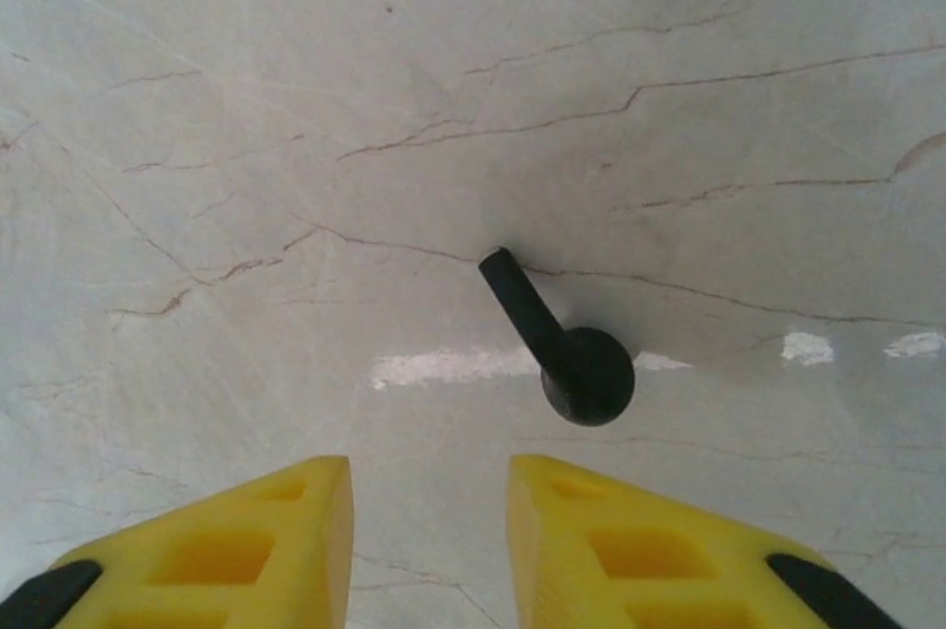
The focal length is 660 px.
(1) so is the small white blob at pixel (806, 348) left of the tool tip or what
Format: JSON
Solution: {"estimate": false}
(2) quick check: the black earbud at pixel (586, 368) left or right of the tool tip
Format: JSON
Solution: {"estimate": "right"}
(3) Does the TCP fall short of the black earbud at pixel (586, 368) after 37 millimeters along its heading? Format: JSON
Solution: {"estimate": false}
